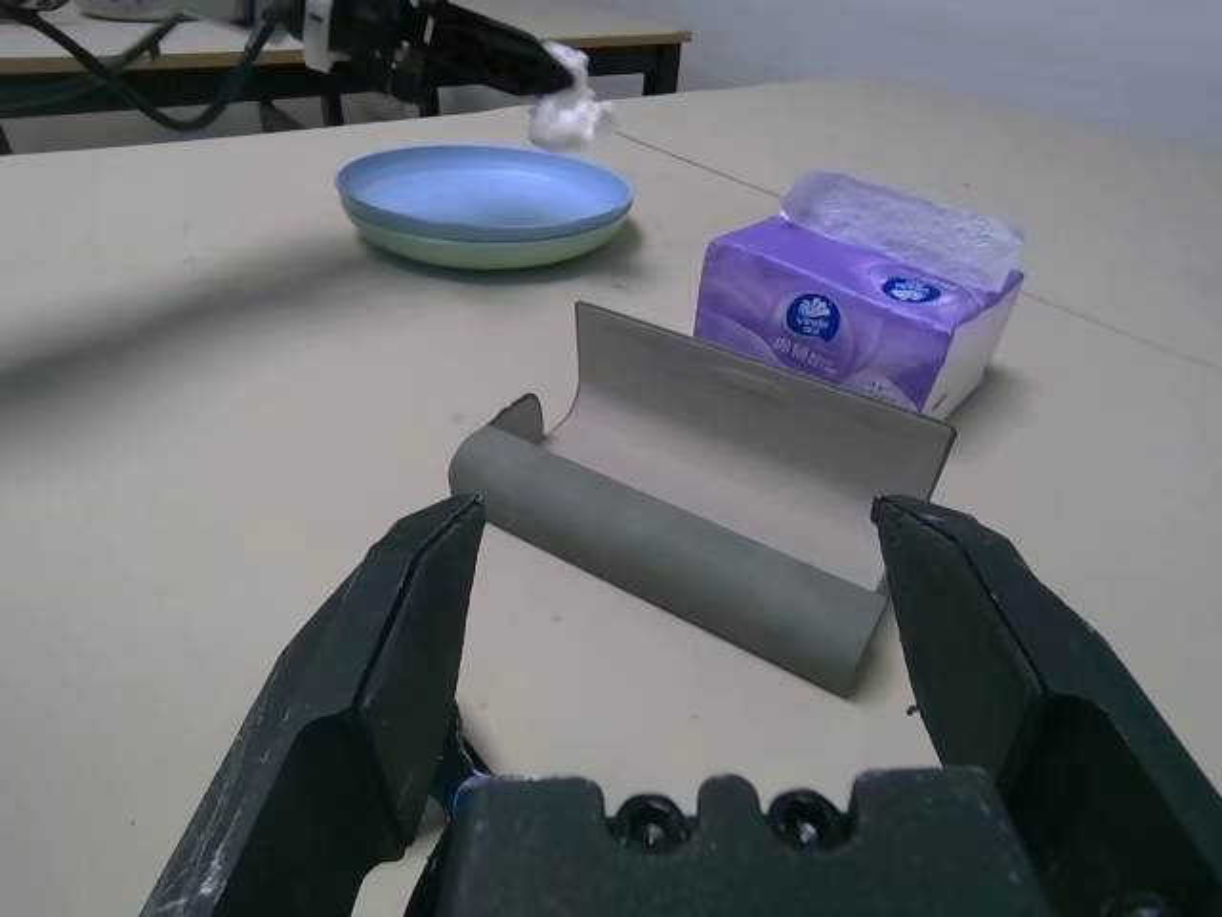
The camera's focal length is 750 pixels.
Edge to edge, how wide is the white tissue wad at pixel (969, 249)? From the image, the width of the white tissue wad at pixel (969, 249) is estimated at 28 millimeters.
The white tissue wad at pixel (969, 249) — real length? The overall length of the white tissue wad at pixel (969, 249) works out to 108 millimeters.
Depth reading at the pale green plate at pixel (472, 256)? From the viewpoint of this photo, the pale green plate at pixel (472, 256) is 434 millimeters away.
